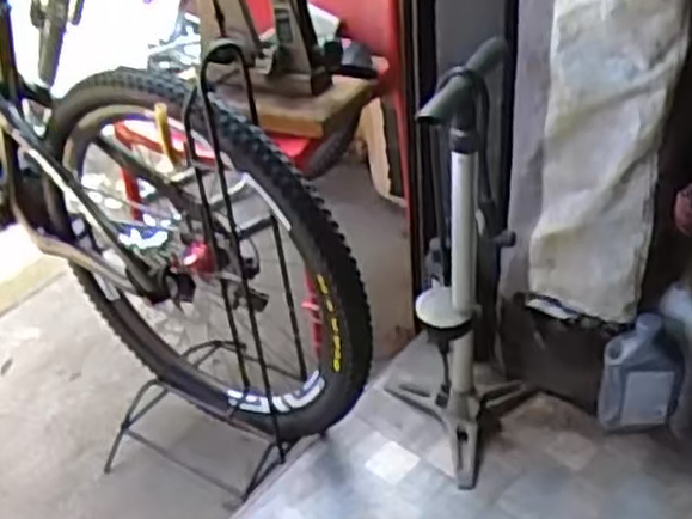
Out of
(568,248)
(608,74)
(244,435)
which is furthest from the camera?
(244,435)

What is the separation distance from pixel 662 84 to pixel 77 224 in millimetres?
972

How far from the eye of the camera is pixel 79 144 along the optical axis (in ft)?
5.02

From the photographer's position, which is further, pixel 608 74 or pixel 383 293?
pixel 383 293

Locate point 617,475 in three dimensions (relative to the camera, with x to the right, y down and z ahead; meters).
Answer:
(0.425, 0.338, 1.446)

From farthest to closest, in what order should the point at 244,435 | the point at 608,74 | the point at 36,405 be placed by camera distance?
the point at 36,405, the point at 244,435, the point at 608,74

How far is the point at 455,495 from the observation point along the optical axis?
142.3 centimetres

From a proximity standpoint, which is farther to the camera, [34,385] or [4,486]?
[34,385]

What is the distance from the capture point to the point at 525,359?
1531 millimetres

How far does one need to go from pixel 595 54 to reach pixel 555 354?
1.674 ft

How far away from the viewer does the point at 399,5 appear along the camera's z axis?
1.95 m

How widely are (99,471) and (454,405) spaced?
0.65 m

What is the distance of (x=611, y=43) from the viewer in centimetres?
118.4

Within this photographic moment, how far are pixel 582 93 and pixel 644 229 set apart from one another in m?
0.22

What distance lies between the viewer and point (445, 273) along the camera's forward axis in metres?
1.63

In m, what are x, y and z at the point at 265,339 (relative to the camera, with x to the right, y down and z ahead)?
(-0.134, 0.134, 1.573)

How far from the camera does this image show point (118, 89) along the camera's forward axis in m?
1.35

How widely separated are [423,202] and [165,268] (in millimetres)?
432

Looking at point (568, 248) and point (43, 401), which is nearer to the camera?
point (568, 248)

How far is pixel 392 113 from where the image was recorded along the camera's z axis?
207.9 cm

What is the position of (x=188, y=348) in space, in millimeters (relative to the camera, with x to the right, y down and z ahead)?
(-304, 172, 1808)

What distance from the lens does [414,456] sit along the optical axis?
149.1cm

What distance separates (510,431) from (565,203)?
40.5cm
